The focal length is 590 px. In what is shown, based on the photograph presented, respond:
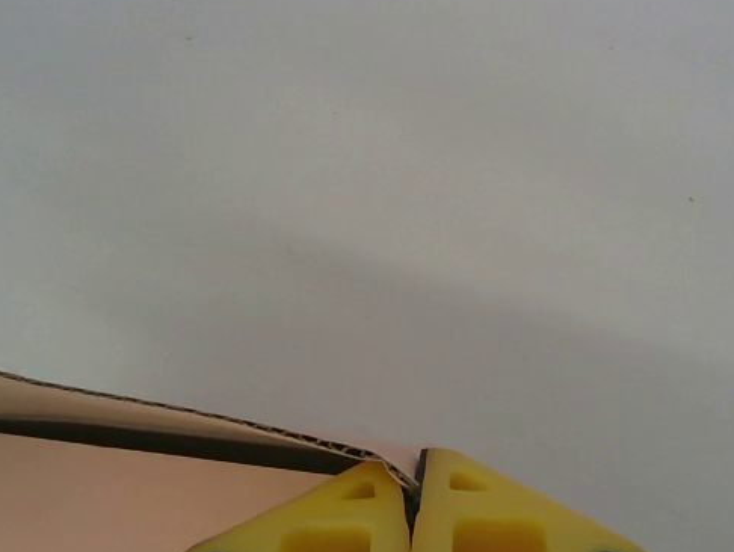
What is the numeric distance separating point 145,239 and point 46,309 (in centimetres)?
5.3

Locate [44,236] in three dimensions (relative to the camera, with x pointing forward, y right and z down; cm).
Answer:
(30.2, -16.0, -2.0)

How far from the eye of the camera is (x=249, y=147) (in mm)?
314

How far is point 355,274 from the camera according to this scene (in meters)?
0.264

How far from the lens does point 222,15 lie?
377 mm

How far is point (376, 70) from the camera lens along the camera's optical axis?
0.332m

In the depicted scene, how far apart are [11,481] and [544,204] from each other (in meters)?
0.248

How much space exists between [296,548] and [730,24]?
364mm

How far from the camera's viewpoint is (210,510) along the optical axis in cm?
21.6

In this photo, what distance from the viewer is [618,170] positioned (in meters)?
0.274

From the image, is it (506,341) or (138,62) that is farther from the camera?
(138,62)

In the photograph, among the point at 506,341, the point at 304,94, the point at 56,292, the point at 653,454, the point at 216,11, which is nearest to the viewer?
the point at 653,454

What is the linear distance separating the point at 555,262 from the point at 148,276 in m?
0.185

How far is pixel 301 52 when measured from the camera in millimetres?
348

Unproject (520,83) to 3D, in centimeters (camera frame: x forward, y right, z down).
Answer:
(31.1, 8.3, -10.3)

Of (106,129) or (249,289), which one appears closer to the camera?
(249,289)

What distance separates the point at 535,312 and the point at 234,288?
133 millimetres

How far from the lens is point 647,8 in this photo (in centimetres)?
32.8

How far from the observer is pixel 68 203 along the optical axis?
31.1cm

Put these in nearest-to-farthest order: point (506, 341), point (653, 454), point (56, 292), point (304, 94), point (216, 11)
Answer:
1. point (653, 454)
2. point (506, 341)
3. point (56, 292)
4. point (304, 94)
5. point (216, 11)

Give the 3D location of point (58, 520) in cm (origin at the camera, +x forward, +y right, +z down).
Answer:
(22.3, -11.3, 9.0)

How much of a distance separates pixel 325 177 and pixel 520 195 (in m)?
0.096
